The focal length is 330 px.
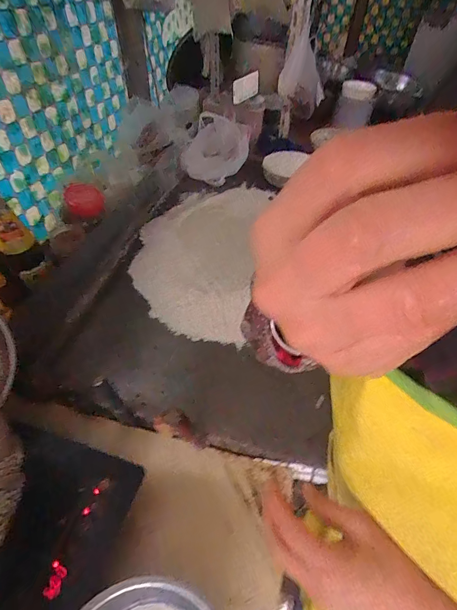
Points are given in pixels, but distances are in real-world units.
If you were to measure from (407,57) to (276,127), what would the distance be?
142.6 cm

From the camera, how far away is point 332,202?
10.7cm

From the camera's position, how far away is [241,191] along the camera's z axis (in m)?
1.11

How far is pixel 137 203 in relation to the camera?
91.6 cm

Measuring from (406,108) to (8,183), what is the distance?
201.2 centimetres

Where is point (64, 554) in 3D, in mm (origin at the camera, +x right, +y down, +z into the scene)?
(-203, 308, 406)

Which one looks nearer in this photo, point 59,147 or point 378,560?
point 378,560

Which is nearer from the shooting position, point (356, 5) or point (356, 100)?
point (356, 100)

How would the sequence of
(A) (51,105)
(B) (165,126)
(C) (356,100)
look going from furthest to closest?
(C) (356,100) > (B) (165,126) > (A) (51,105)

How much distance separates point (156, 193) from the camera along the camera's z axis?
989 mm

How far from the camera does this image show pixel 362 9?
2.06 m

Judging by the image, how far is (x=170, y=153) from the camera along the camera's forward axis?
106.4 cm

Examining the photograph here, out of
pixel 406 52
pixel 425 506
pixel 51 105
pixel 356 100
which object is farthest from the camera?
pixel 406 52

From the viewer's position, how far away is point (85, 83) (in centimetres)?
85.0

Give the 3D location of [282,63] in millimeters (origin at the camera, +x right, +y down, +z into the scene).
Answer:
(196, -883, 1201)

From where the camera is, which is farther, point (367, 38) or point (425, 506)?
point (367, 38)

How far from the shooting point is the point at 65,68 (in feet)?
2.50

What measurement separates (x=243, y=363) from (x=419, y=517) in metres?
0.44

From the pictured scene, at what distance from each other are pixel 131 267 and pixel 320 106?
1.09 meters

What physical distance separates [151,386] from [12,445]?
251 millimetres

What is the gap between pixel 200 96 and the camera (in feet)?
4.24

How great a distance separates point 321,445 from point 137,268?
0.55 meters

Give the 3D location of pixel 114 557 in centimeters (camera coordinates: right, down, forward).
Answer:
(-14.7, 32.5, 42.2)
